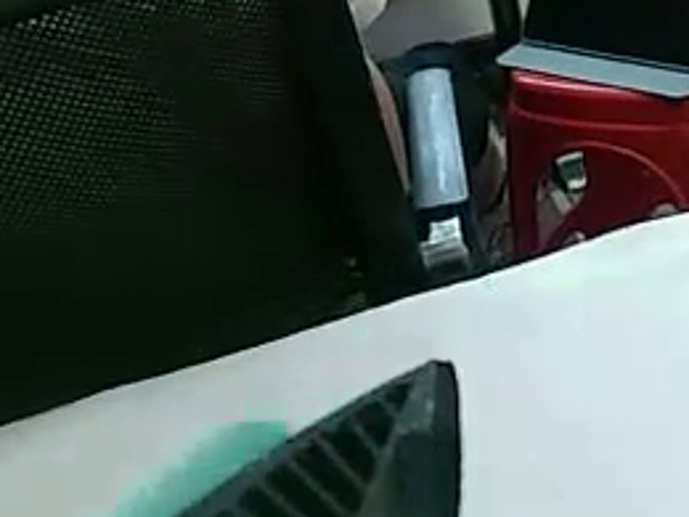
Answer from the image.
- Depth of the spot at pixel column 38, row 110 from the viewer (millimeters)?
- 555 millimeters.
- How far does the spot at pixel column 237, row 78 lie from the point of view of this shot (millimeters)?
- I'd say 588 millimeters.
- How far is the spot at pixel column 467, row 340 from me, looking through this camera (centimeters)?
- Maybe 49.2 centimeters.
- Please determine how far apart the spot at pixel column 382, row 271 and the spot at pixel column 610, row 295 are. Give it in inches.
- Just about 10.7 inches.
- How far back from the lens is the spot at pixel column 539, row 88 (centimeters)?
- Around 135.5 centimeters.
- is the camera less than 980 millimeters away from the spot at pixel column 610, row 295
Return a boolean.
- true
